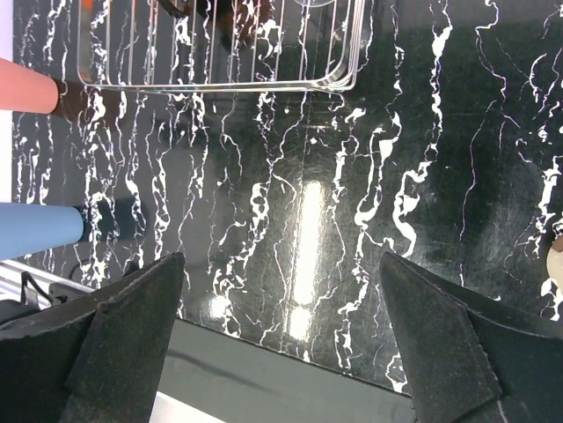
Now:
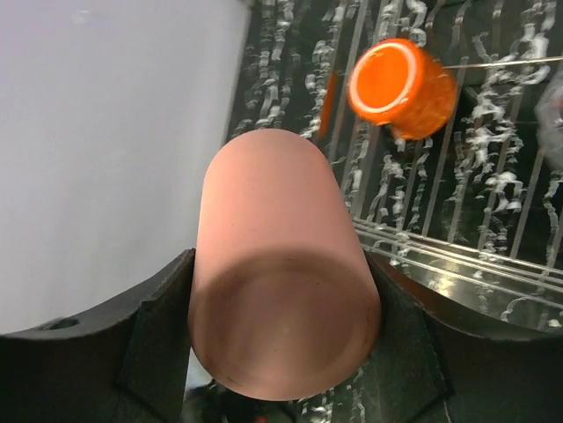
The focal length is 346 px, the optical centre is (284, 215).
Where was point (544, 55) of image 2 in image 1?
out of view
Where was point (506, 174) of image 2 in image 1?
[269, 22]
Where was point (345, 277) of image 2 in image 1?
moved
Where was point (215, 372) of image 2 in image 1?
moved
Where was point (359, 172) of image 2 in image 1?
[154, 48]
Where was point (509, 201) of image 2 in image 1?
[274, 45]
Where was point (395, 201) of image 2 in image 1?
[188, 69]
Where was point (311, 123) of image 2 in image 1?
[103, 6]
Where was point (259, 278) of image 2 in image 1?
out of view
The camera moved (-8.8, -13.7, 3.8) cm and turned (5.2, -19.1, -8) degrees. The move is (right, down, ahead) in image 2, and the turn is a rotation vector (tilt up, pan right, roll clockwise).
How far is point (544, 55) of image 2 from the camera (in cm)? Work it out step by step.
Same point in image 1: out of view, so can't triangulate
Depth ≈ 34.5 cm
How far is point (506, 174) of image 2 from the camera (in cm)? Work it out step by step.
Same point in image 1: (269, 22)
Lens distortion: small
Without the rotation = (269, 22) rotated by (-5.2, 19.1, 8) degrees = (411, 60)
Shift in y = 60 − 174 = -114 px
Pixels from centre = 60 − 215 = -155 px
Depth = (focal length × move down − pixels from centre × move ahead) ÷ shift = (346 × (-13.7) − (-155) × 3.8) ÷ (-114) = (-4740.2 − (-589)) ÷ (-114) = -4151.2 ÷ (-114) = 36.4 cm
